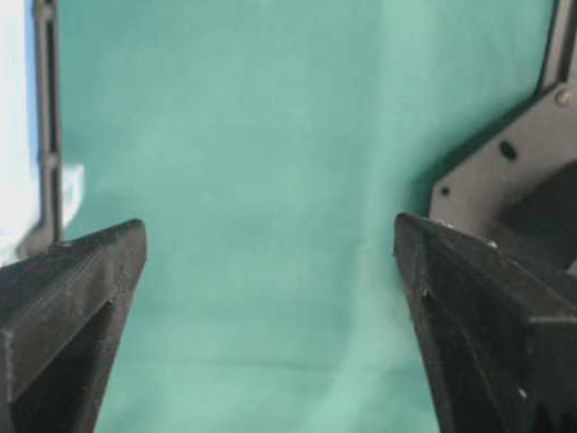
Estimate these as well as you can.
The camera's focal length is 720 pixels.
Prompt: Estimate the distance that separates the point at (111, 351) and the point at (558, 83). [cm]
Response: Approx. 32cm.

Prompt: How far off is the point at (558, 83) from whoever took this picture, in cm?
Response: Approx. 39cm.

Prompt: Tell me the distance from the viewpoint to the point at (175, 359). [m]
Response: Approx. 0.45m.

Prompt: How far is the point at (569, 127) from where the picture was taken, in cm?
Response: Approx. 38cm.

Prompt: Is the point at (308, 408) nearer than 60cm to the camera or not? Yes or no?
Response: Yes.

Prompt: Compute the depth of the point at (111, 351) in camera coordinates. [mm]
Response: Approx. 141mm.

